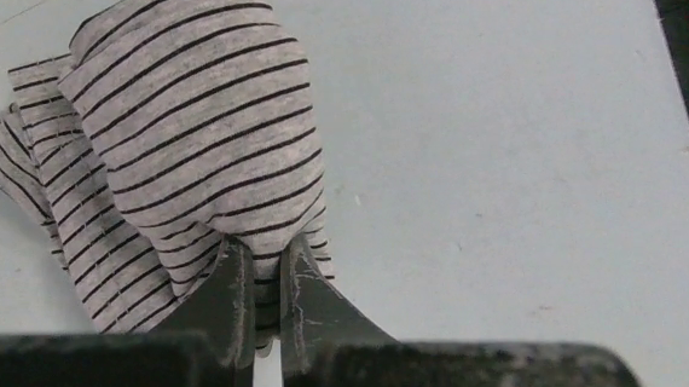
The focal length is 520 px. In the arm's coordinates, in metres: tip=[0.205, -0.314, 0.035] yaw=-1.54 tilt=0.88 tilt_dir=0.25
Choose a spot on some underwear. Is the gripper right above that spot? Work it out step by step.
Underwear: pixel (174, 131)
Going straight down, the gripper lands at: (294, 235)
Error right in the image ≈ -0.022 m
Error up in the image ≈ 0.033 m
Image right, in the arm's axes = (cos(yaw), sin(yaw)) = (cos(-1.54), sin(-1.54)) = (0.031, -1.000)
Image up, in the arm's axes = (-sin(yaw), cos(yaw)) = (1.000, 0.031)
Move = error right × image right + error up × image up = -0.022 × (0.031, -1.000) + 0.033 × (1.000, 0.031) = (0.032, 0.023) m
Target = tip + move = (0.205, -0.314) + (0.032, 0.023) = (0.237, -0.291) m
Distance to move = √(0.032² + 0.023²) = 0.039 m
Lined up (within 0.02 m)? 0.039 ≥ 0.02, so no
